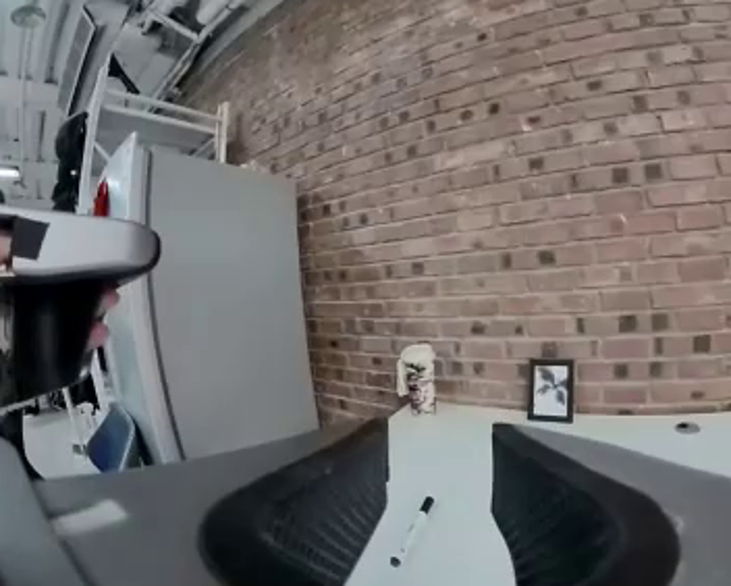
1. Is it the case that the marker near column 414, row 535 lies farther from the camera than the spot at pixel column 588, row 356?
No
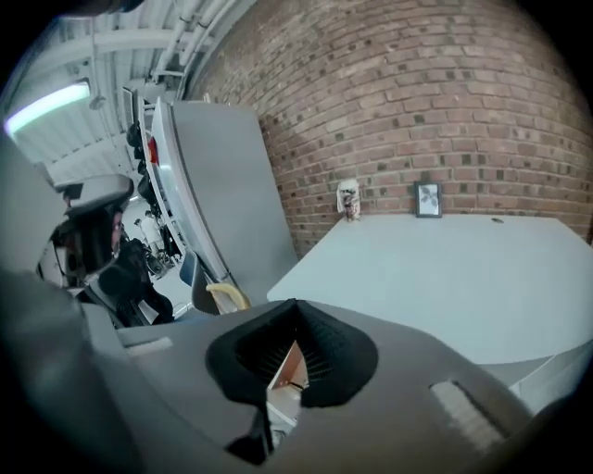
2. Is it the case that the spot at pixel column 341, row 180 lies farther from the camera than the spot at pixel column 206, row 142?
Yes
